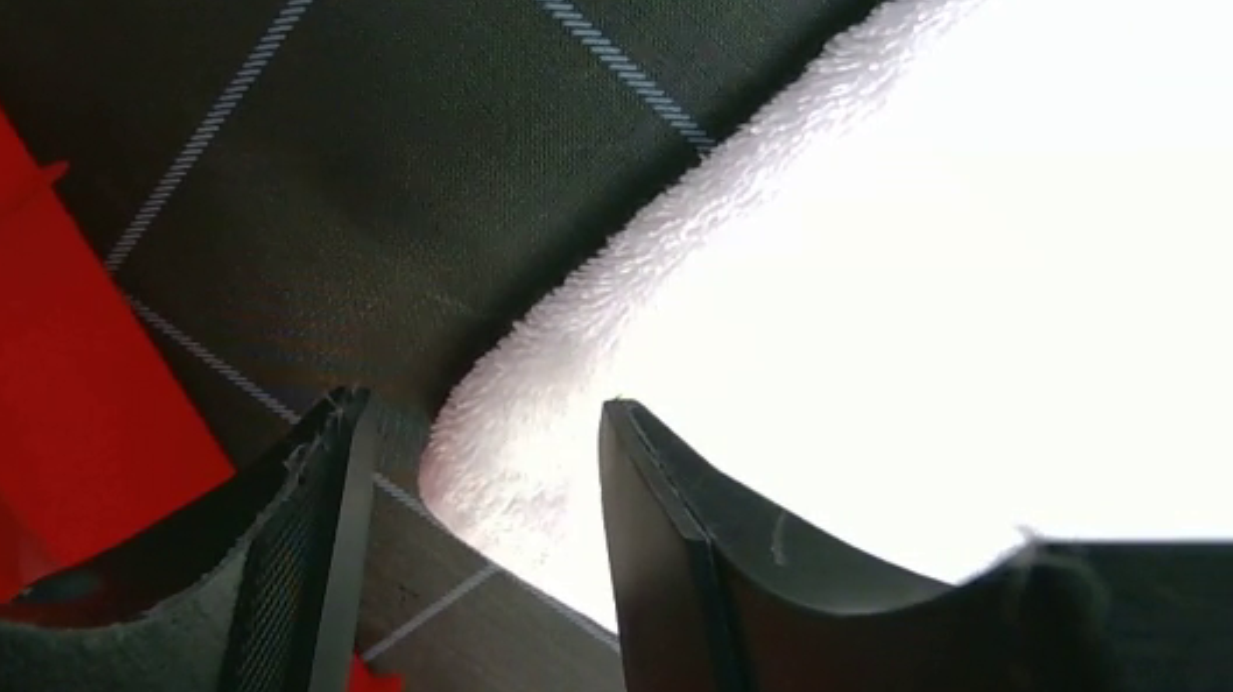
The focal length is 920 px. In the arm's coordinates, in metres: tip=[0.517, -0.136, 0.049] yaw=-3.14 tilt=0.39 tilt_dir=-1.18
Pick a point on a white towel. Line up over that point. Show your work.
White towel: pixel (940, 308)
Spot straight below the gripper: (511, 306)
Gap right in the image ≈ 0.078 m
Gap up in the image ≈ 0.007 m
Image right, in the arm's axes = (cos(yaw), sin(yaw)) = (cos(-3.14), sin(-3.14)) = (-1.000, -0.002)
Image up, in the arm's axes = (-sin(yaw), cos(yaw)) = (0.002, -1.000)
Move = gap right * image right + gap up * image up = 0.078 * (-1.000, -0.002) + 0.007 * (0.002, -1.000) = (-0.078, -0.007) m
New position = tip + move = (0.517, -0.136) + (-0.078, -0.007) = (0.439, -0.143) m
Length of the move = sqrt((-0.078)^2 + (-0.007)^2) = 0.078 m
Lined up before moving (within 0.02 m)? 0.078 >= 0.02, so no
